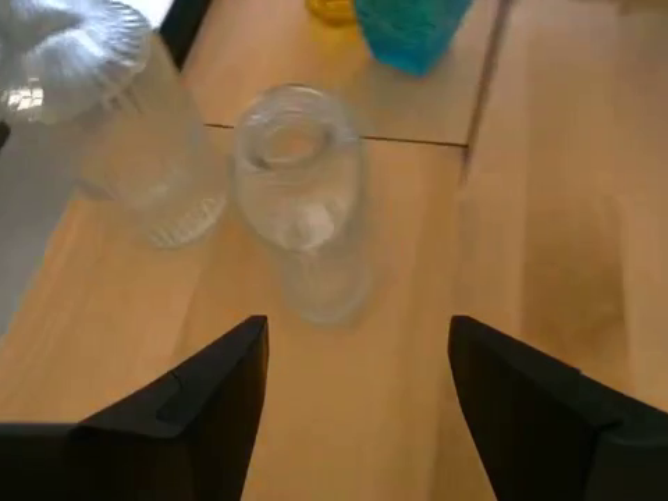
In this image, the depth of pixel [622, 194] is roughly 10 in.
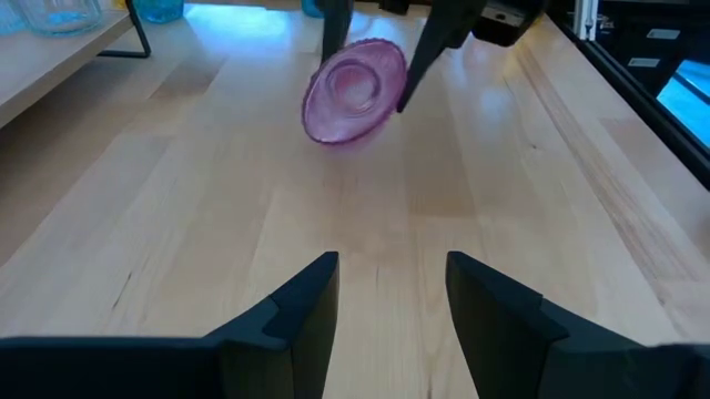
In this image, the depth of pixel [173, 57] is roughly 15 in.
